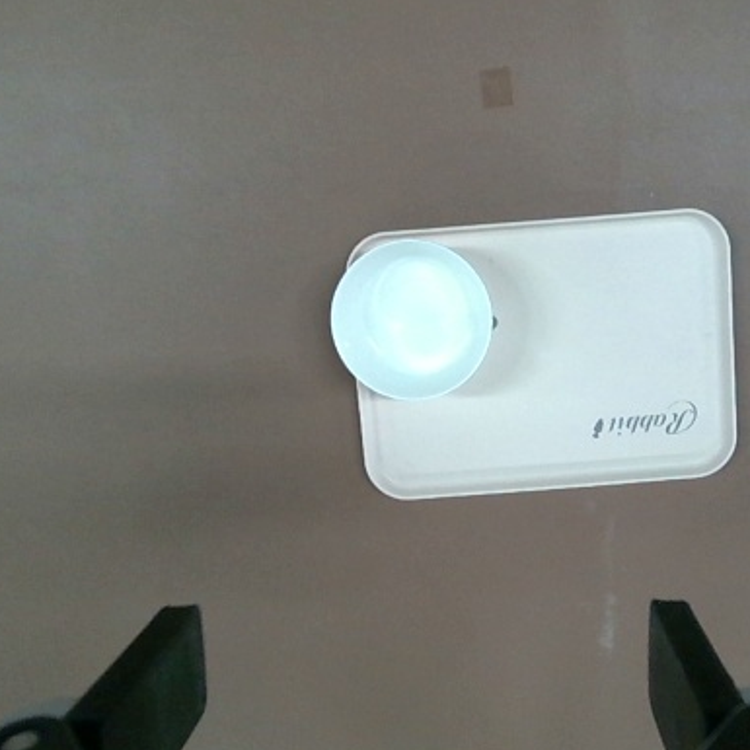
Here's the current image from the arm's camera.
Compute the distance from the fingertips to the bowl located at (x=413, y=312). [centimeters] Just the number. 43.5
